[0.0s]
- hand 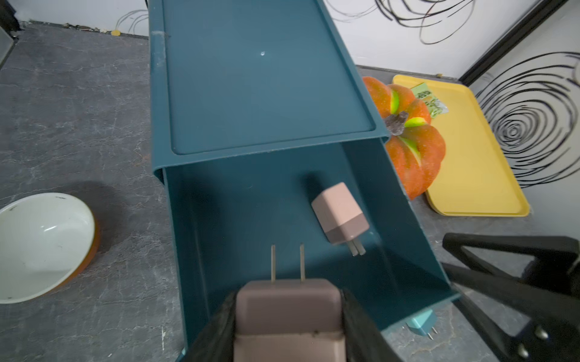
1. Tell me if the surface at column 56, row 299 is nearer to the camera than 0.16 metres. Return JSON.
{"answer": false}
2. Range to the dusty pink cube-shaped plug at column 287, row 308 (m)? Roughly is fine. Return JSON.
{"answer_m": 0.08}
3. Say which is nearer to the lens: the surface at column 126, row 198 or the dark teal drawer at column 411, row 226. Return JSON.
{"answer": "dark teal drawer at column 411, row 226"}
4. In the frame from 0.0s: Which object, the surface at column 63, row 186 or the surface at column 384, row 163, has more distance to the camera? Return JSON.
{"answer": "surface at column 63, row 186"}
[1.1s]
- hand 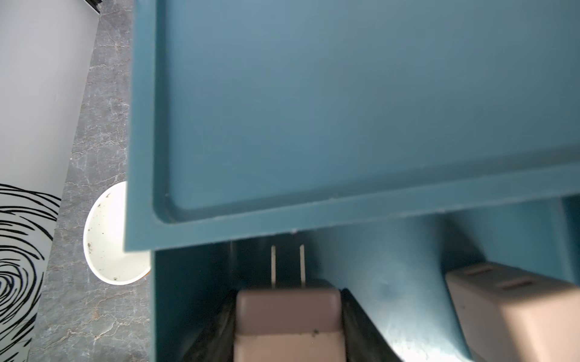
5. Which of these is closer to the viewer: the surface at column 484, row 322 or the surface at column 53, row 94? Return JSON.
{"answer": "surface at column 484, row 322"}
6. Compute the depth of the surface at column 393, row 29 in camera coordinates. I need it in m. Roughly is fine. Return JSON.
{"answer_m": 0.07}
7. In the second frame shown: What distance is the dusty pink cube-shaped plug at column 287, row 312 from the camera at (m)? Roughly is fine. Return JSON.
{"answer_m": 0.07}
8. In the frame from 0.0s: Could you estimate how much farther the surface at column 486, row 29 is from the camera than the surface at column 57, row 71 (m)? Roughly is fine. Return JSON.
{"answer_m": 0.16}
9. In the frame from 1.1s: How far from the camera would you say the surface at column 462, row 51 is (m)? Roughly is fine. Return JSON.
{"answer_m": 0.06}
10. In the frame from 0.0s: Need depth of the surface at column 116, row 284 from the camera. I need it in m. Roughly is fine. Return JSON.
{"answer_m": 0.28}
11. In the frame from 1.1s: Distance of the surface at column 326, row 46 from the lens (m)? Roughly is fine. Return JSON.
{"answer_m": 0.07}
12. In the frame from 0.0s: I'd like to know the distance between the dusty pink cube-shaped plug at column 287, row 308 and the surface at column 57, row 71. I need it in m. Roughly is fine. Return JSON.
{"answer_m": 0.59}
